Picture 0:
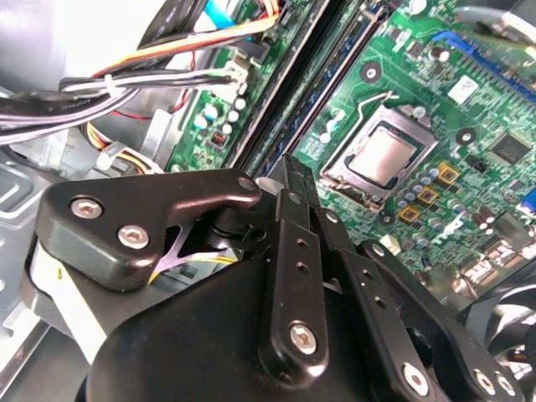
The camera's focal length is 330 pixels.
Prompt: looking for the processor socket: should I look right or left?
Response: Right.

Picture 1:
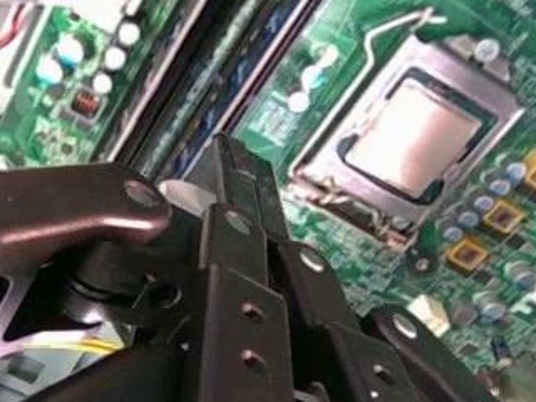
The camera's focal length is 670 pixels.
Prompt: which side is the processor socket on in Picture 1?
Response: Right.

